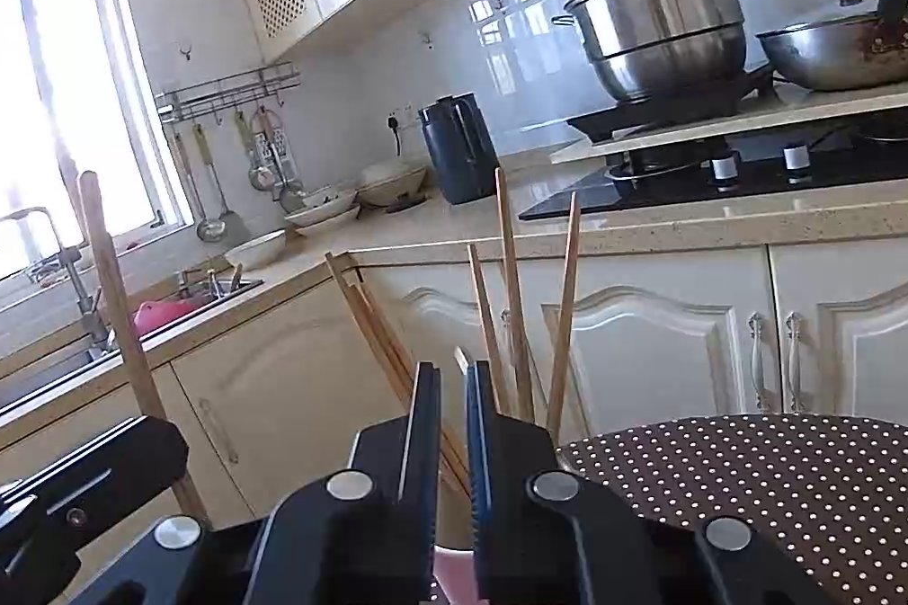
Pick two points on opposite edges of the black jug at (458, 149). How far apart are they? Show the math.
True span ≈ 13.7 cm
Opposite edges: (431, 157), (490, 140)
Apparent span = √((490 − 431)² + (157 − 140)²) = 61 px
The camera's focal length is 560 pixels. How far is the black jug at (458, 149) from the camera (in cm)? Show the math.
Depth = focal length × true span / apparent span = 560 × 13.7 / 61 = 125.8 cm
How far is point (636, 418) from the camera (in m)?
0.776
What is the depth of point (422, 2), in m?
1.483
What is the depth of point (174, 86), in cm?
144.0
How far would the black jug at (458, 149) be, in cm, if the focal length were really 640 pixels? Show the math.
Depth = focal length × true span / apparent span = 640 × 13.7 / 61 = 143.7 cm
